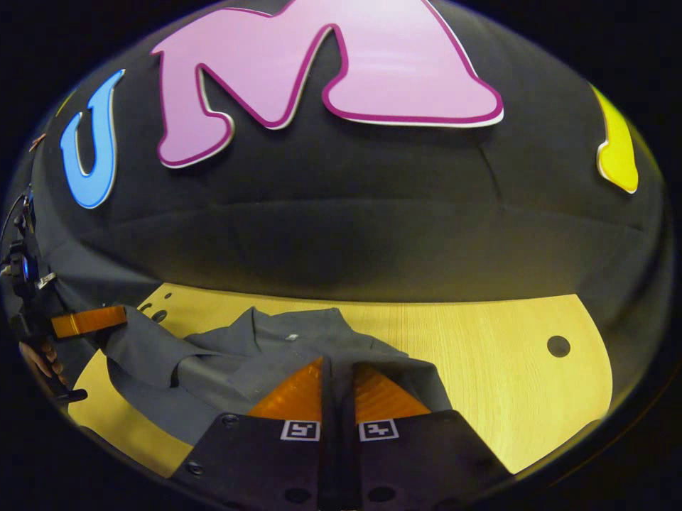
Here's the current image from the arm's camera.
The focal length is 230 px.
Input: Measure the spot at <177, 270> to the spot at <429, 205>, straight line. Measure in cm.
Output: 51.8 cm
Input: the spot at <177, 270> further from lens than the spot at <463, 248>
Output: Yes
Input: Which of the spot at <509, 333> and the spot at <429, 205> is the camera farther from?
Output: The spot at <509, 333>
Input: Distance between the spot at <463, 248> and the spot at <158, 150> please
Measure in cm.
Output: 40.5 cm
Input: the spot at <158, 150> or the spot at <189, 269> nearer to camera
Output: The spot at <158, 150>
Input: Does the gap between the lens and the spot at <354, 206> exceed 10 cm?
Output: Yes
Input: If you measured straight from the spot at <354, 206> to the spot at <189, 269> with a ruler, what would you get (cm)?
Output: 38.7 cm
